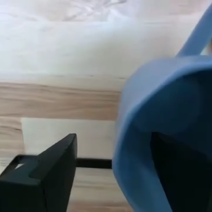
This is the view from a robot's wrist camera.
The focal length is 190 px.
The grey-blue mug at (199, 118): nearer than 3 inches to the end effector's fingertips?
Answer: no
